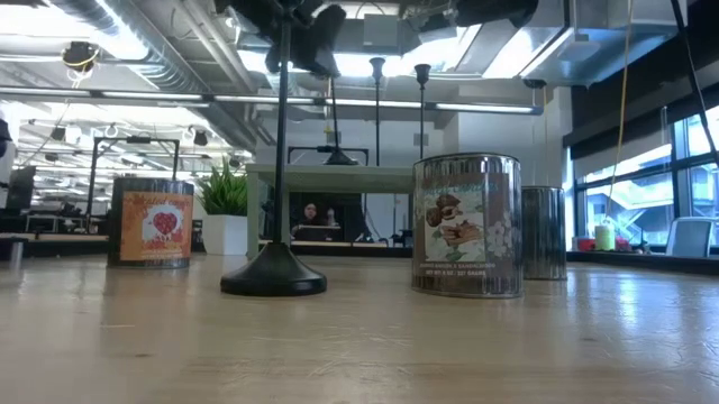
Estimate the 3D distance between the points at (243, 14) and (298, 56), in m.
0.104
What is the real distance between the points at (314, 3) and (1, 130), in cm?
43.8
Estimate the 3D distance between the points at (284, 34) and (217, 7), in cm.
9.8
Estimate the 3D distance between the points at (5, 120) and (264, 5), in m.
0.347
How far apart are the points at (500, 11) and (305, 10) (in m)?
0.300
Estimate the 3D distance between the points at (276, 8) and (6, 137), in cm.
37.1
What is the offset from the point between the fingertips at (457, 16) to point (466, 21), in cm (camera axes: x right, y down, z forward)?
1.4, -0.1, 1.4
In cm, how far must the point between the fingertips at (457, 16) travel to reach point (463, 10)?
2.1
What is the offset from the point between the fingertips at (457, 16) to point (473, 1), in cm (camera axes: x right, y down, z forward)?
0.9, -0.1, -2.6
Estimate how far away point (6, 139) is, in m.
0.416
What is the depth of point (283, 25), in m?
0.548
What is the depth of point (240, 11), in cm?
53.3
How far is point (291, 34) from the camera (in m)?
0.558
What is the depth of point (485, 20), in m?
0.413
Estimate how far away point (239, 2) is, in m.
0.518
